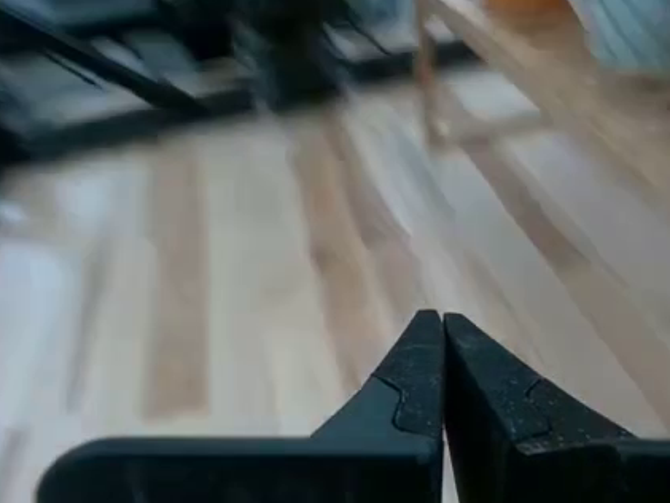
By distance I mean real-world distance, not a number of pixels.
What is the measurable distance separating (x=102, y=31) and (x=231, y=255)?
0.789 metres

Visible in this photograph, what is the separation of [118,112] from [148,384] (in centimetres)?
47.6

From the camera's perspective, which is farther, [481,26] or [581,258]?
[581,258]

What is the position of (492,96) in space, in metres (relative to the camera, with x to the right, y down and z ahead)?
(0.200, -0.196, 0.630)

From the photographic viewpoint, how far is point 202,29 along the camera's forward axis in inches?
39.83

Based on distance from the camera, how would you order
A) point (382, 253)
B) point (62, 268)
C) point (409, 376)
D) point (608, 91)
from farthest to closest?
point (62, 268) > point (382, 253) > point (608, 91) > point (409, 376)

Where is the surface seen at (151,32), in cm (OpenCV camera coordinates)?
(-36.3, -44.0, 107.4)

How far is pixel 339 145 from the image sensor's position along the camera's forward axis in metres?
0.608

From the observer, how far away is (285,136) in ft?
2.122

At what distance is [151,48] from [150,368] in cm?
86.4

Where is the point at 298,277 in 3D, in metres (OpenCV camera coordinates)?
(-0.030, 0.022, 0.451)

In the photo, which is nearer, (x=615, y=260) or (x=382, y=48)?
(x=615, y=260)

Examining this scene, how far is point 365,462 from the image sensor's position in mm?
35

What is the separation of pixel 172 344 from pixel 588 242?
1.133ft

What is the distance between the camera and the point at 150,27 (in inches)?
42.12

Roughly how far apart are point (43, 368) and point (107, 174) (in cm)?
29.6

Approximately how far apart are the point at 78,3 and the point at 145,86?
620 mm

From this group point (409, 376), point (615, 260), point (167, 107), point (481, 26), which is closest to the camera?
point (409, 376)

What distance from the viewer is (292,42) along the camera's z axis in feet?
2.113

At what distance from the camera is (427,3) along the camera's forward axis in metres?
0.417

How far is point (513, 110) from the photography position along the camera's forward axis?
0.595m

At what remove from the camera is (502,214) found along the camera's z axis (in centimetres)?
46.3

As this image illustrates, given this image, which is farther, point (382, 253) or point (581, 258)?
point (382, 253)
